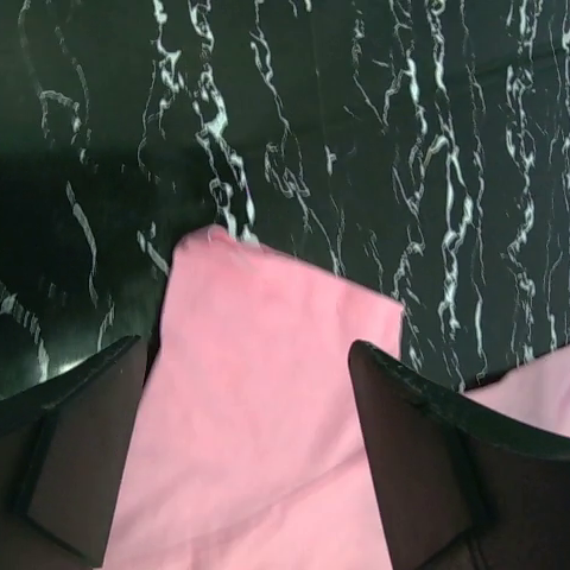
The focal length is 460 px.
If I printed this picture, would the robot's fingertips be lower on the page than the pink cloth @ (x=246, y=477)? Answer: No.
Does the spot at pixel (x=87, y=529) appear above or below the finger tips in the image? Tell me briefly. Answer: In the image, the spot at pixel (x=87, y=529) is below the finger tips.
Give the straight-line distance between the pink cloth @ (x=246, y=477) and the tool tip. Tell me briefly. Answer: I estimate 6.1 in.
